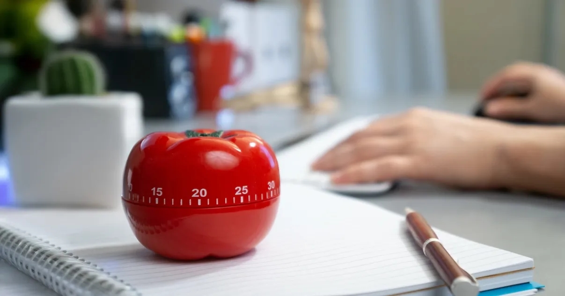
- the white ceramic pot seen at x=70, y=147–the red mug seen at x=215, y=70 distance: 48.6 cm.
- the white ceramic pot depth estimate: 66.3 cm.
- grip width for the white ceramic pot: 8.2 cm.
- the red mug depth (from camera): 113.5 cm.
